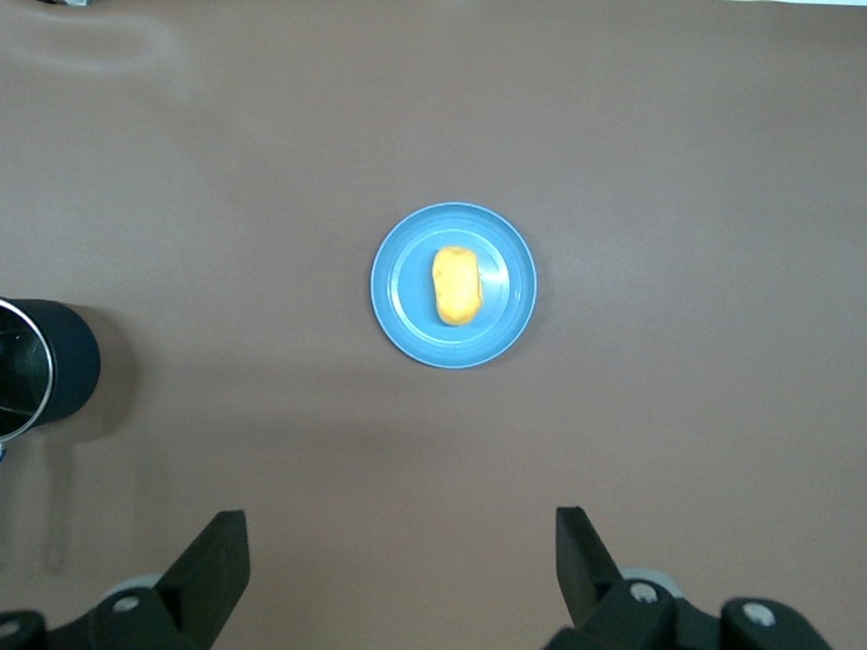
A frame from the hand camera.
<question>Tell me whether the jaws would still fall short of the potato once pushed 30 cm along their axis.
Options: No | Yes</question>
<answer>Yes</answer>
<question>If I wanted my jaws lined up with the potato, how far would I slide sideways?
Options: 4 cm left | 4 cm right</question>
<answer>4 cm right</answer>
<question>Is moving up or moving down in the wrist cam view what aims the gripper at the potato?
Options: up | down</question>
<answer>up</answer>
